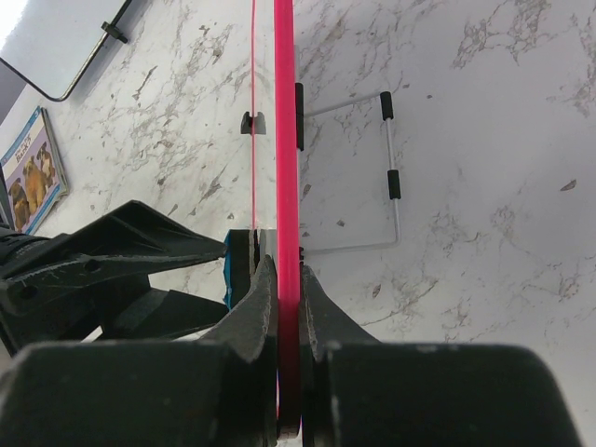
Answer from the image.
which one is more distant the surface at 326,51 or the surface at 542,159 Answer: the surface at 326,51
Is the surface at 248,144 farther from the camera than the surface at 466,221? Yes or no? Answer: yes
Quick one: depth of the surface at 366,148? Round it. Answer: 37 centimetres
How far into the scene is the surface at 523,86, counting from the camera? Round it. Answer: 31 centimetres
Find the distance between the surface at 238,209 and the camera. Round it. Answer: 43 centimetres
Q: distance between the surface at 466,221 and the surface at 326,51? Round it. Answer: 25 centimetres
